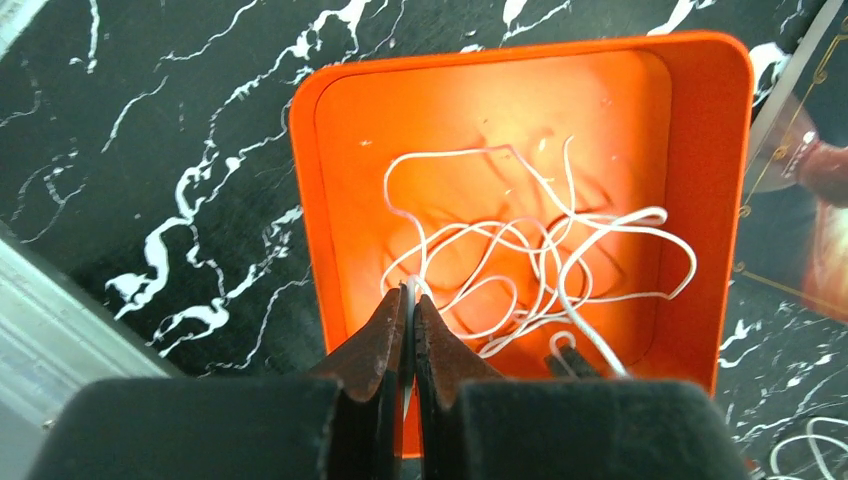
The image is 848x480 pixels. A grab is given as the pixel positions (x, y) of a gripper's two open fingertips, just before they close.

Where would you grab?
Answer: [[567, 83], [573, 21]]

